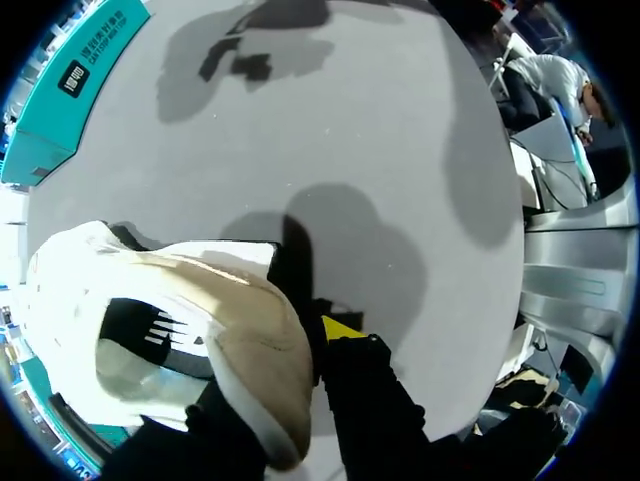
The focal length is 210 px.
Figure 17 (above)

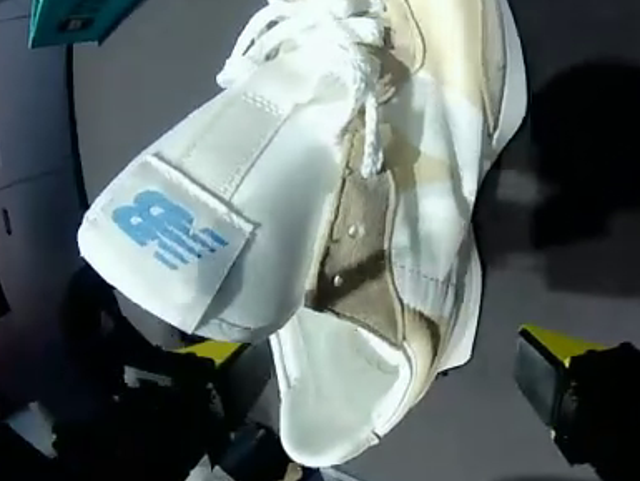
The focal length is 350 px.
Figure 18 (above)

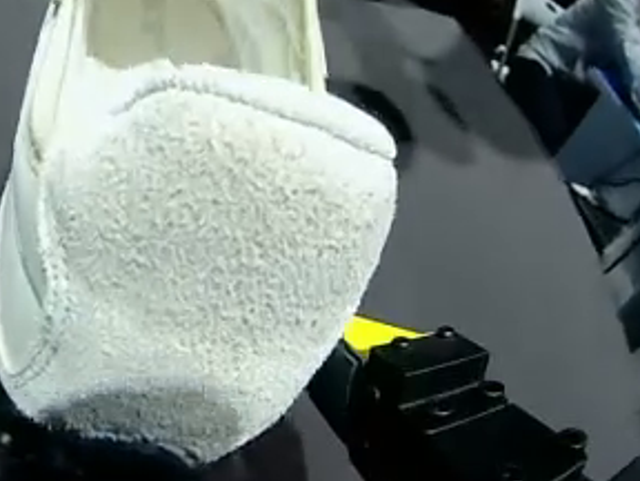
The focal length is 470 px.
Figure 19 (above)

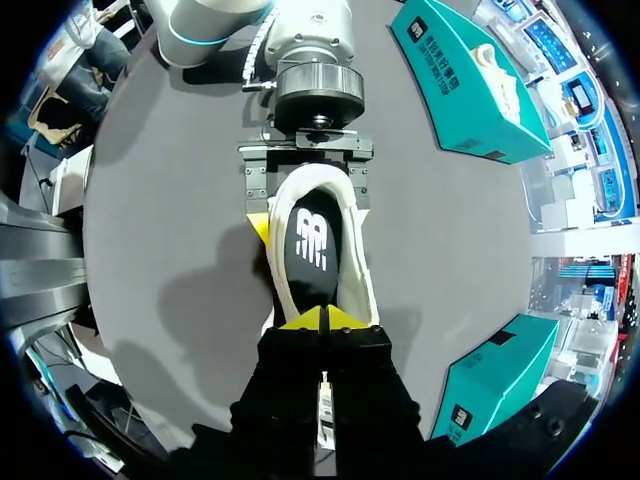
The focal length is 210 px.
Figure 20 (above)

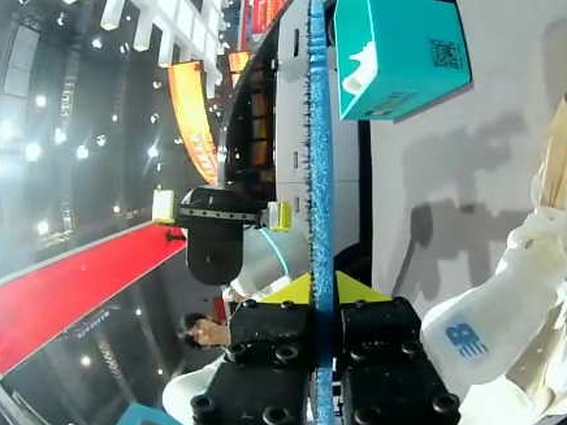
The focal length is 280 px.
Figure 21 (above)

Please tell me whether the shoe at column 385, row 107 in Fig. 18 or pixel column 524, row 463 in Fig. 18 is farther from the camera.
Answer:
pixel column 524, row 463 in Fig. 18
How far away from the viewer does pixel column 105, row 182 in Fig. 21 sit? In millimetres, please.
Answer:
5017 mm
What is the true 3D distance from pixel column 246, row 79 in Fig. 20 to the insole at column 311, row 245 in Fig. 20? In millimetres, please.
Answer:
184 mm
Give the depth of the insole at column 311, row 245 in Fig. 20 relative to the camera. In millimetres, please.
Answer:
207 mm
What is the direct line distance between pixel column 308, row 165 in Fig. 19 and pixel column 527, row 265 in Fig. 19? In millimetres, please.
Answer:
269 mm
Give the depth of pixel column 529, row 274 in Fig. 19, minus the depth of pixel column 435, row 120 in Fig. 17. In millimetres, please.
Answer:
127 mm
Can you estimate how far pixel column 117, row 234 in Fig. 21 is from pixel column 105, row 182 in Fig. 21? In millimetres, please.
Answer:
1127 mm
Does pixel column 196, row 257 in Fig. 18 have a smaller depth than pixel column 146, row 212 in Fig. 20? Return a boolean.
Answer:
true
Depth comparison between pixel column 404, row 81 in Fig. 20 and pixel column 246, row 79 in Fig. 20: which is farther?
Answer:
pixel column 404, row 81 in Fig. 20
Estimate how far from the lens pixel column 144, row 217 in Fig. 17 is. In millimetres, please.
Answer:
145 mm
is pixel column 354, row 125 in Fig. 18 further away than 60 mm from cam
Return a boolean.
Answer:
true
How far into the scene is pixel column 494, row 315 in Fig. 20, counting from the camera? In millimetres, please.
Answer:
320 mm
